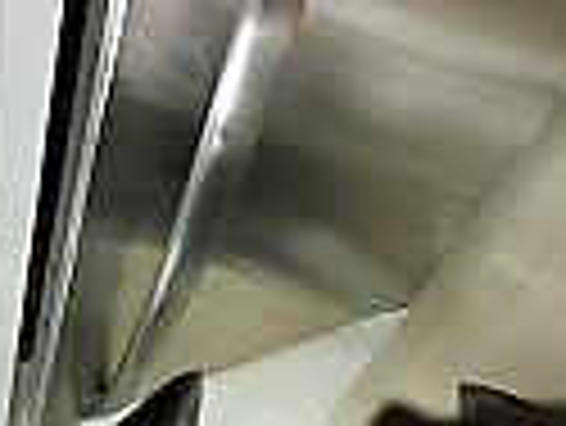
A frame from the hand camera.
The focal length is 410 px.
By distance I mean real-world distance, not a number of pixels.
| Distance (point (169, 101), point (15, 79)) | 0.07 m. |
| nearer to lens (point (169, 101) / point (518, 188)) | Point (169, 101). |
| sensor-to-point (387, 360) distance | 1.07 m. |
